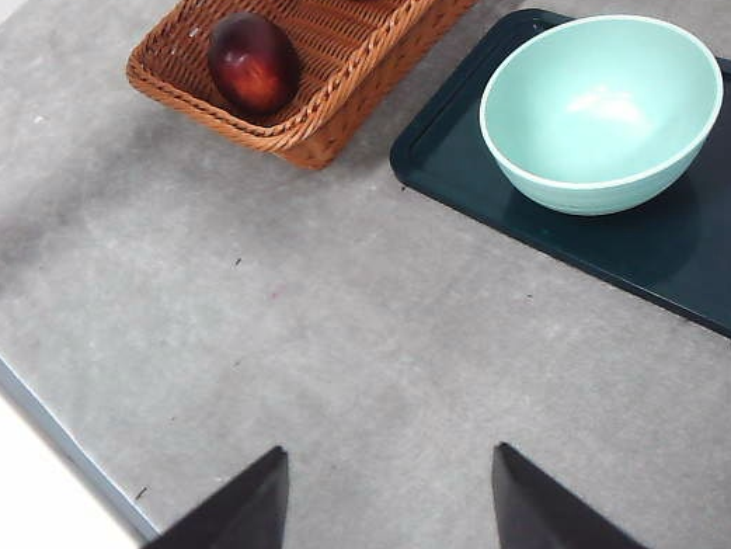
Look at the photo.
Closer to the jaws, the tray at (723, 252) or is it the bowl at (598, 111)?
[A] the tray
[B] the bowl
A
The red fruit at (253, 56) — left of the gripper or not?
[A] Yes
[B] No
A
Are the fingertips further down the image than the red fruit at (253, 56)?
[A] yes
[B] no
A
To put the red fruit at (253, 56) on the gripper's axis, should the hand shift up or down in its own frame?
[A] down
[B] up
B
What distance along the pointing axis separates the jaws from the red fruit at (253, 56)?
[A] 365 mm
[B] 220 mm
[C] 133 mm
A
